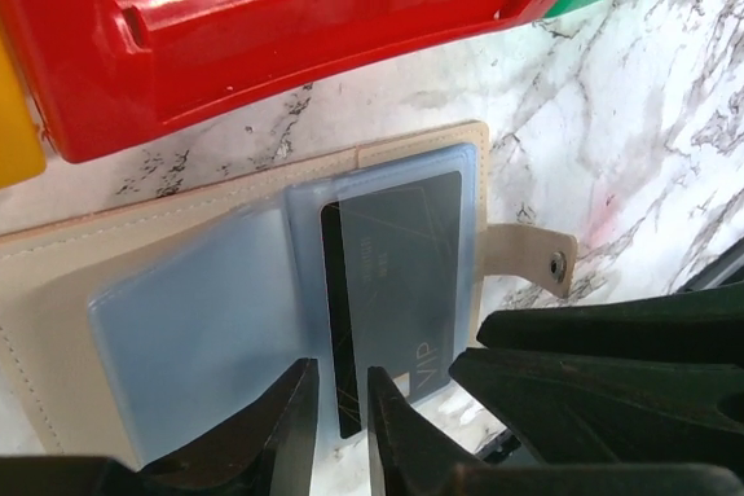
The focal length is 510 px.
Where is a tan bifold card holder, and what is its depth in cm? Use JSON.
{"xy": [136, 323], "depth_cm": 12.6}
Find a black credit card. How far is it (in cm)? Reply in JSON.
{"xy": [391, 238], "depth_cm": 15.8}
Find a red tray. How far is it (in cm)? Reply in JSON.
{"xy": [124, 73], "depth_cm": 6.8}
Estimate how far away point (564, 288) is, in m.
0.171
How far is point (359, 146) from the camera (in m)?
0.151
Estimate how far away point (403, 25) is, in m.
0.102
